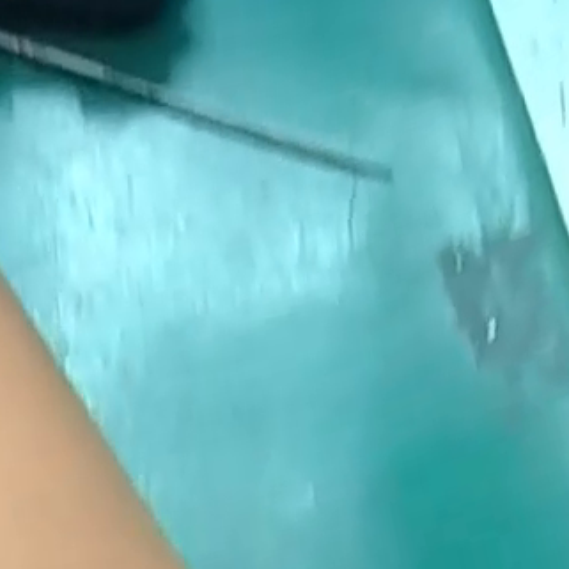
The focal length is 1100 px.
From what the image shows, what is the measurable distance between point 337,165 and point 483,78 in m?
0.04

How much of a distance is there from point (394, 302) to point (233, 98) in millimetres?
64

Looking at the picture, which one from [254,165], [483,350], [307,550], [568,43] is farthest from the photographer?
[568,43]

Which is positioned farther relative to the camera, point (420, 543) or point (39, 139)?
point (39, 139)

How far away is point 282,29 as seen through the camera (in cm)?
26.4

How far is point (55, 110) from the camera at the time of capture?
256 millimetres

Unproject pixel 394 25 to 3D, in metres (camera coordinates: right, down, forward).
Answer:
(0.027, -0.063, 0.272)

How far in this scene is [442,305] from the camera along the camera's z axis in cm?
22.8

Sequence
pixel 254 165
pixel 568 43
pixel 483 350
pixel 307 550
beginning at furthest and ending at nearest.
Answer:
pixel 568 43 → pixel 254 165 → pixel 483 350 → pixel 307 550

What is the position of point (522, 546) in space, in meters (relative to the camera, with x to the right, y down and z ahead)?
(0.043, 0.047, 0.198)

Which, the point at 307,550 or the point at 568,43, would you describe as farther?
the point at 568,43

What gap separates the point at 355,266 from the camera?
0.23 m

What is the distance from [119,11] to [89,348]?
84 millimetres

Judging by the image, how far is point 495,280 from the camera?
23.1 cm

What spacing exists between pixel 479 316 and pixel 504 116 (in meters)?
0.06

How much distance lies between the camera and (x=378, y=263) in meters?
0.23

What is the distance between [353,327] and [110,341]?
0.162 feet

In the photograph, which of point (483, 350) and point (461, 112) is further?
point (461, 112)

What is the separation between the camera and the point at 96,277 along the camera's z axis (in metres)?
0.23

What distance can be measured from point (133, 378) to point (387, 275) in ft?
0.19

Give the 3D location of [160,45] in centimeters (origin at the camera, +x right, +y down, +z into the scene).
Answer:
(-2.9, -5.6, 26.1)

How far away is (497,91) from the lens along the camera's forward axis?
261 mm

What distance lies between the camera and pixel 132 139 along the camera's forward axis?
9.89 inches
